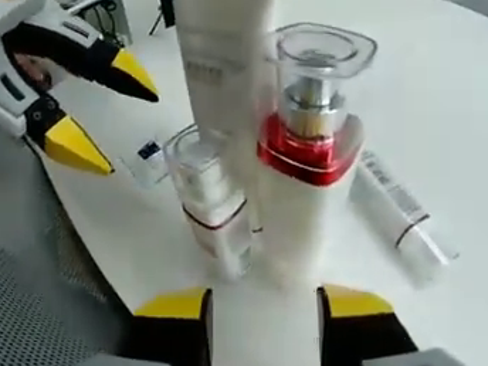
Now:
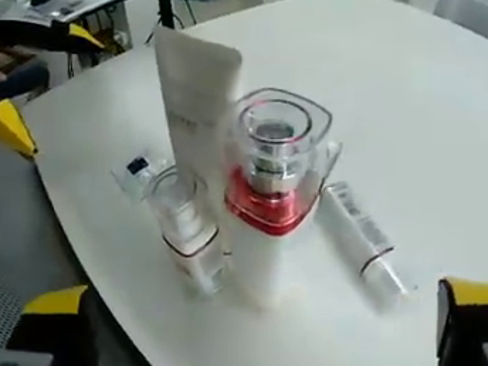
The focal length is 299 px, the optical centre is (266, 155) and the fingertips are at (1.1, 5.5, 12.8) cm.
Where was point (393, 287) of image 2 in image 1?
[431, 257]
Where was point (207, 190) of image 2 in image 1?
[235, 149]
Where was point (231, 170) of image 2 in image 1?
[265, 116]
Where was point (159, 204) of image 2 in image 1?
[180, 165]
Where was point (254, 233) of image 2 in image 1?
[294, 184]
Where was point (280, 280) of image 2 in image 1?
[320, 244]
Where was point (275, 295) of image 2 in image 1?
[314, 265]
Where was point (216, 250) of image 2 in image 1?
[244, 223]
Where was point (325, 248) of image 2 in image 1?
[356, 222]
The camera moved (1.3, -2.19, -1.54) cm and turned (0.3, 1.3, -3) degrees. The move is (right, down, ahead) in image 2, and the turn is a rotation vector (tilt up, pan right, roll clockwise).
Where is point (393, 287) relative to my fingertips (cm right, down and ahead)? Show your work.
In image 1: (431, 257)
Lens distortion: too large to triangulate
Depth ≈ 20.0 cm
Right of the camera ≈ 9.8 cm
Down from the camera ≈ 10.2 cm
Offset = (right, down, depth) - fingertips = (9.8, 10.2, 20.0) - (1.1, 5.5, 12.8) = (8.7, 4.7, 7.2) cm
If I closed now, would that point be between the fingertips? no
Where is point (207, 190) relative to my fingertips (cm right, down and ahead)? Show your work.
In image 1: (235, 149)
Lens distortion: small
Corrected for the turn = (235, 149) rotated by (-0.3, -1.3, 3) degrees = (228, 149)
Parallax in y = 149 - 190 = -41 px
Pixels from centre = 149 - 155 = -6 px
Depth = (focal length × move down - pixels from centre × move ahead) / parallax = (299 × (-2.19) - (-6) × (-1.54)) / (-41) = (-654.81 - 9.24) / (-41) = -664.05 / (-41) = 16.2 cm
Right of the camera = (x - centre x) × depth / focal length = (207 - 266) × 16.2 / 299 = -3.2 cm
Down from the camera = (y - centre y) × depth / focal length = (190 - 155) × 16.2 / 299 = 1.9 cm
Offset = (right, down, depth) - fingertips = (-3.2, 1.9, 16.2) - (1.1, 5.5, 12.8) = (-4.3, -3.6, 3.4) cm
If I closed now, would that point be between the fingertips? no
